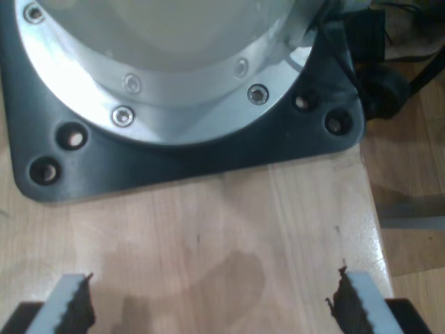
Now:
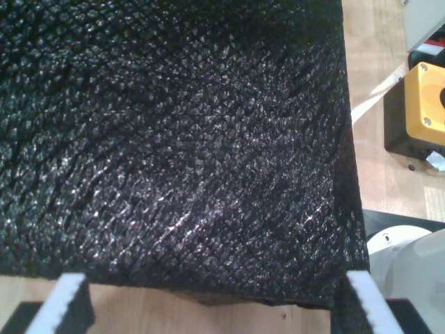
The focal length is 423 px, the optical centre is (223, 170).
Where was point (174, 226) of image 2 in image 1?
out of view
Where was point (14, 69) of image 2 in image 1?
out of view
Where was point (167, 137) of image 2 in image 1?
out of view
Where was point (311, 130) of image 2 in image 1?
out of view
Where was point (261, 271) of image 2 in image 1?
out of view
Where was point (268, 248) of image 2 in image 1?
out of view
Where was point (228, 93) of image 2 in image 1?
out of view
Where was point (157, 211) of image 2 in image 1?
out of view
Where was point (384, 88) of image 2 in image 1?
out of view
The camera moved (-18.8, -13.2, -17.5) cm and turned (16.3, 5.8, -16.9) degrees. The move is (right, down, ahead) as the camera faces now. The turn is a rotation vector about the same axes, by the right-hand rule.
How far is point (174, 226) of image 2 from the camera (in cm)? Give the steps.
Same point in image 1: out of view, so can't triangulate
Depth ~ 24.3 cm
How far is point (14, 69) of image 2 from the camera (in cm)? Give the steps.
Same point in image 1: out of view, so can't triangulate
Depth ~ 25.7 cm
